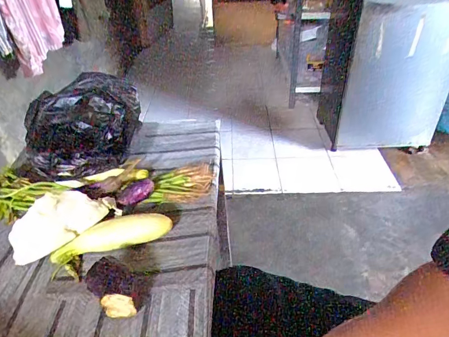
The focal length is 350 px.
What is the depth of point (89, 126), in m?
0.595
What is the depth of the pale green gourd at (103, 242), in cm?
50.4
